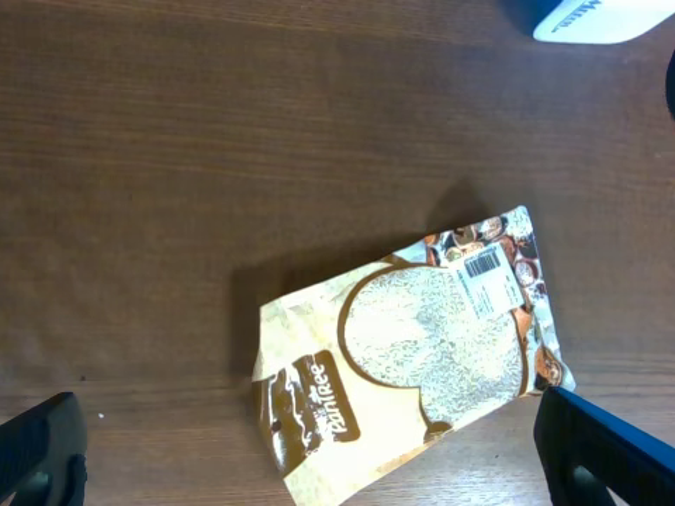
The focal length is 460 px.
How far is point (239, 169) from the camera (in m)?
0.318
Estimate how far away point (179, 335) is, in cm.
31.7
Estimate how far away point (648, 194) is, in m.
0.371
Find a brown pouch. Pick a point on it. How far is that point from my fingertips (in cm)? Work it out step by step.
Where the fingertips would meet: pixel (309, 415), depth ≈ 9.5 cm
Brown pouch: pixel (411, 343), depth ≈ 32.8 cm
Forward = object depth − fingertip depth = 32.8 − 9.5 = 23.3 cm
Right of the fingertips ≈ 7.1 cm
Down from the fingertips ≈ 3.1 cm
Total distance = √(forward² + right² + down²) = √(23.3² + 7.1² + 3.1²) = 24.6 cm
